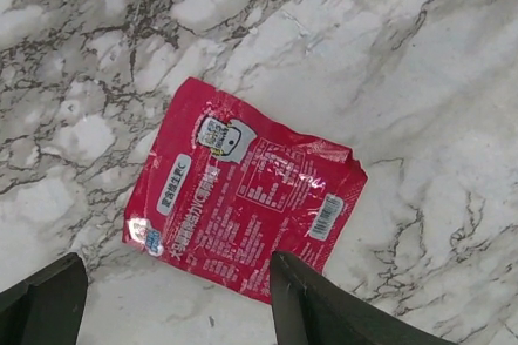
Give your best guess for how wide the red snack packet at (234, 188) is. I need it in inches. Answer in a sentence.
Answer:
To fit around the red snack packet at (234, 188), the fingers should spread 4.0 inches.
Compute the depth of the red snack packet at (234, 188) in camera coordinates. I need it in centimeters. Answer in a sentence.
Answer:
The z-distance from the camera to the red snack packet at (234, 188) is 22.2 centimeters.
